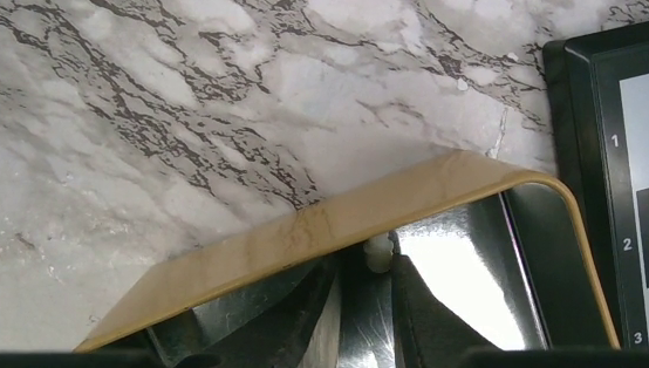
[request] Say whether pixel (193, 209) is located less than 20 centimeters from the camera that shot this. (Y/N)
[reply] Y
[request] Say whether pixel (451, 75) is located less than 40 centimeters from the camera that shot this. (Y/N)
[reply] Y
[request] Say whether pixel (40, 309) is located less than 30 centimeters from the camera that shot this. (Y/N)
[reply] Y
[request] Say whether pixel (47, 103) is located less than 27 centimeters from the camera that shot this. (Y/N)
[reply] Y
